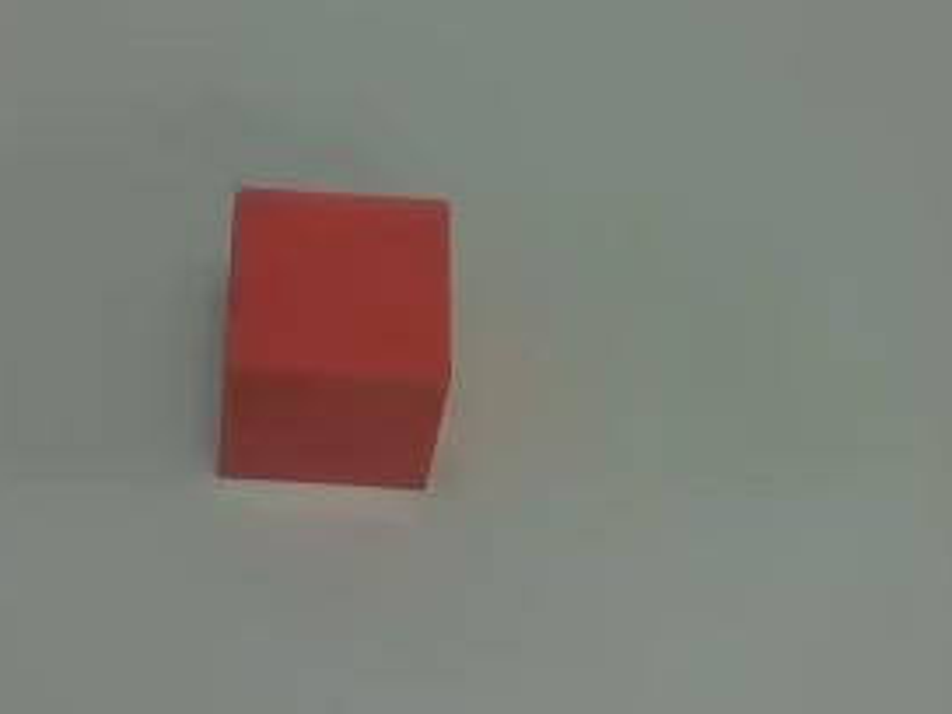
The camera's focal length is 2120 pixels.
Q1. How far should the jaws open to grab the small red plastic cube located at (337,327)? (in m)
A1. 0.039

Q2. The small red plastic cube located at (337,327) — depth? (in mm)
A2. 373

